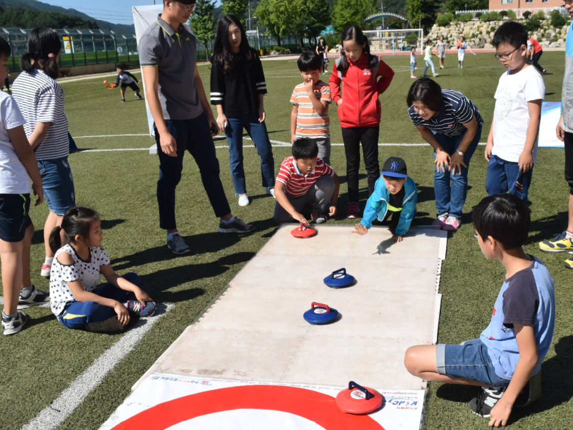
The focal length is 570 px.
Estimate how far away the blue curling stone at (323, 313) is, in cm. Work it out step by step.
Edges: (305, 311), (338, 318)
Physical size ≈ 24.5 cm
Size in pixels = √((338 - 305)² + (318 - 311)²) = 34 px
Depth = focal length · physical size / size in pixels = 570 · 24.5 / 34 = 410.7 cm
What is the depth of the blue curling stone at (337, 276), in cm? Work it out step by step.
Edges: (323, 280), (356, 281)
Physical size ≈ 27.4 cm
Size in pixels = √((356 - 323)² + (281 - 280)²) = 33 px
Depth = focal length · physical size / size in pixels = 570 · 27.4 / 33 = 473.3 cm
